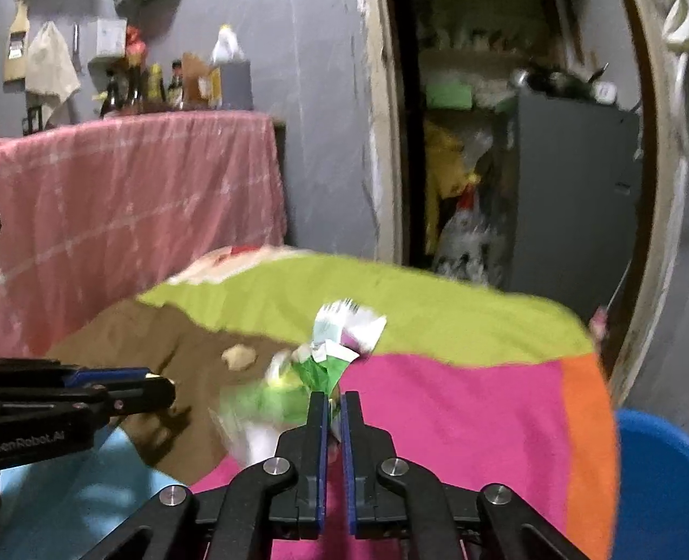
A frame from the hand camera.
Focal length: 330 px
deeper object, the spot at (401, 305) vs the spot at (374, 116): The spot at (374, 116).
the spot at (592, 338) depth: 31.1 inches.
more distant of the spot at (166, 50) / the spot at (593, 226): The spot at (593, 226).
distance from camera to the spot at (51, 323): 10.5 inches.
